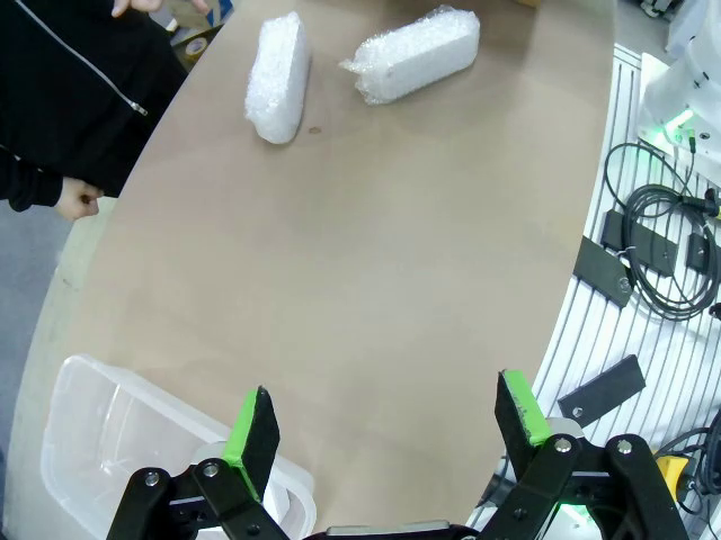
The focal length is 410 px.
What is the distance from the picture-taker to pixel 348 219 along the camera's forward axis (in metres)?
0.472

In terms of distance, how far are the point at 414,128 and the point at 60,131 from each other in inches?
20.89

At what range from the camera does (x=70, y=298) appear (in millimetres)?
1472

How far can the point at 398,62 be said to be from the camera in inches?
16.51

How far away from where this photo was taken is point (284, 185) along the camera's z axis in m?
0.489

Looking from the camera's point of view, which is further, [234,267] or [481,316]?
[234,267]

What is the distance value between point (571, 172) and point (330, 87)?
33.4 centimetres

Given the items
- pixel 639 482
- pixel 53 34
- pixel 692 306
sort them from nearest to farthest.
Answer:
pixel 639 482
pixel 53 34
pixel 692 306

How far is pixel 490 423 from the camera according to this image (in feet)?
1.371

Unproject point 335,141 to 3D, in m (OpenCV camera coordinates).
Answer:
(-0.031, -0.167, 0.492)

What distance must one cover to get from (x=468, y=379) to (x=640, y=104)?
2.073 ft

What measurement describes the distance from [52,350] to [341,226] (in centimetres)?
171.0

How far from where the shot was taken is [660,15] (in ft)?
4.321

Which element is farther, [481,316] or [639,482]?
[481,316]

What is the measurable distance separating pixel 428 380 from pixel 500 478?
0.233m

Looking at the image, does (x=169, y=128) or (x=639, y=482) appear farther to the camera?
(x=169, y=128)

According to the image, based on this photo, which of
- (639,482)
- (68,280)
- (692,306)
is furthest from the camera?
(68,280)

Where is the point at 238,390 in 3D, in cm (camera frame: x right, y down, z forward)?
(-14.2, 13.6, 45.0)

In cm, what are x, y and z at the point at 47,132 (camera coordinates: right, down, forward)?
(-47.7, -21.8, 46.5)

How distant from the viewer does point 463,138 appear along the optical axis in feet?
1.562

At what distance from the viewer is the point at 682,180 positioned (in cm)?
57.1

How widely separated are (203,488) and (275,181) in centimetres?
44.4

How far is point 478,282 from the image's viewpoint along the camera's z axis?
44.5 centimetres
